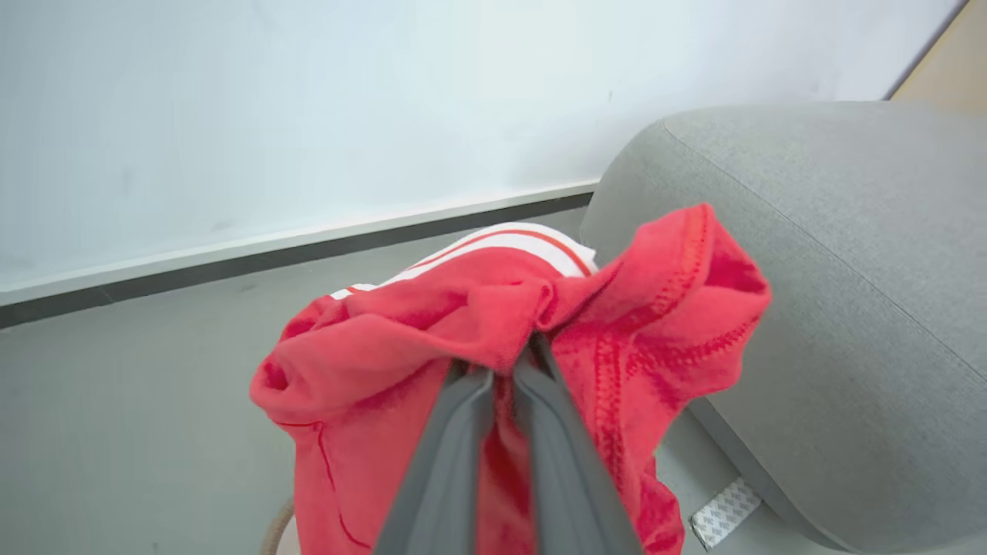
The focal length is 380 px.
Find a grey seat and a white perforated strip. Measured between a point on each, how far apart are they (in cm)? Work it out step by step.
Grey seat: at (848, 270), depth ~ 34.6 cm
White perforated strip: at (721, 512), depth ~ 49.8 cm
Difference in the image plane ~ 32.1 cm
Depth difference = 49.8 - 34.6 = 15.2 cm
Total distance = sqrt(difference in the image plane**2 + depth difference**2) = sqrt(32.1**2 + 15.2**2) = 35.5 cm
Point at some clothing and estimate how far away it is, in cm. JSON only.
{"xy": [632, 324], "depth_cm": 9.8}
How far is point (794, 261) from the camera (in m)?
0.371
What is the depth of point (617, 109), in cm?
74.0
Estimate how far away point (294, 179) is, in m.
0.557
